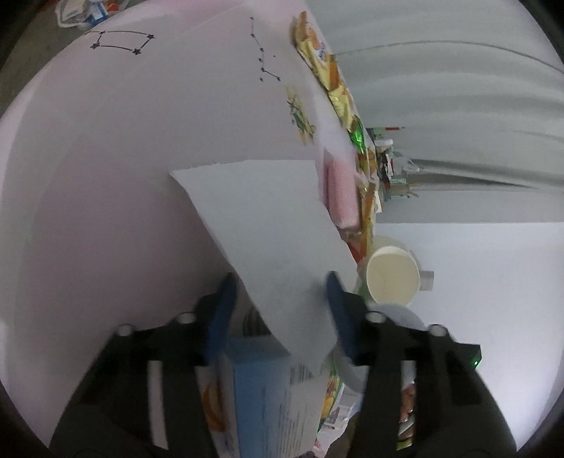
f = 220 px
Seen from the camera, pixel x=301, y=95 lies further off than pixel x=183, y=82 by about 10.1 centimeters.
When pixel x=212, y=173 and pixel x=402, y=225 are compared by distance to the camera, the closer is pixel x=212, y=173.
From the viewpoint of this photo, pixel x=422, y=167 is 123.5 centimeters away.
